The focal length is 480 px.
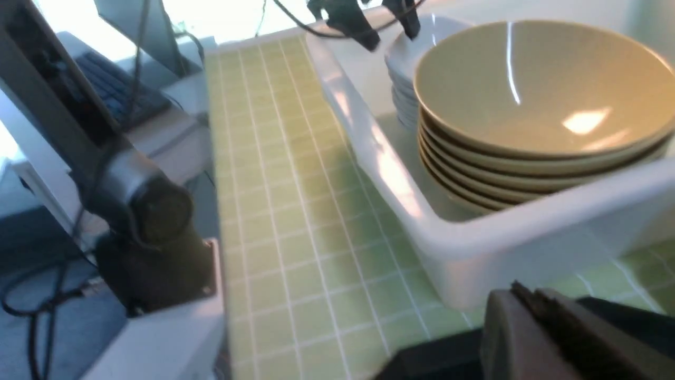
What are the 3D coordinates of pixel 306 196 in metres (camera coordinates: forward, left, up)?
(0.595, 0.051, 0.003)

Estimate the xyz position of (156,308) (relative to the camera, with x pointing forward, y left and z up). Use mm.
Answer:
(508, 201, -116)

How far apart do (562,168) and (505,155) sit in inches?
1.66

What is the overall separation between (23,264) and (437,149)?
1.686 m

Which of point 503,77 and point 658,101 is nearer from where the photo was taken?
point 658,101

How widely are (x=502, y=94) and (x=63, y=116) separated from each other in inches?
16.23

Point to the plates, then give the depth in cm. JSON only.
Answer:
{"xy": [403, 79], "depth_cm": 59.3}

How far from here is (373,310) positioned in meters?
0.463

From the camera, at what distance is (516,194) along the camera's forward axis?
1.294 feet

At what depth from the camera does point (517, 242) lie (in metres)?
0.349

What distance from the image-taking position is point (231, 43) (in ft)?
3.150

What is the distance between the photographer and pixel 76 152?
0.390 m

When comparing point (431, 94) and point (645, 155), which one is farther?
point (431, 94)

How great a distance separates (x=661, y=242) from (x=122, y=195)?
1.652ft

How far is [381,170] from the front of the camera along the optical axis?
1.283ft

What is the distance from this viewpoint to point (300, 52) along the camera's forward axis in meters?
0.889

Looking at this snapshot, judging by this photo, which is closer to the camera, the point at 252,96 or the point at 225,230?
the point at 225,230

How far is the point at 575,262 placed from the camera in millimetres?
435
